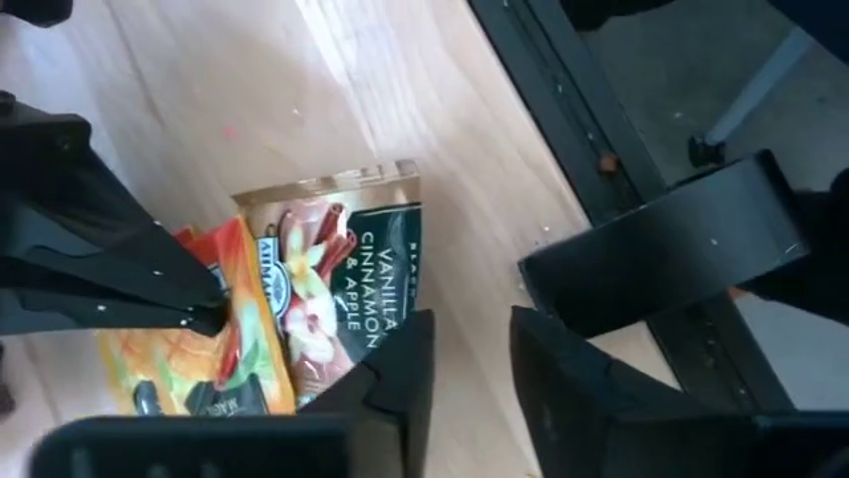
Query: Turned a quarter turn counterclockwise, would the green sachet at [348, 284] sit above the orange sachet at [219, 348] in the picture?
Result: yes
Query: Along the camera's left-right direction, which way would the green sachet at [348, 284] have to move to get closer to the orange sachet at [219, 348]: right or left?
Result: left
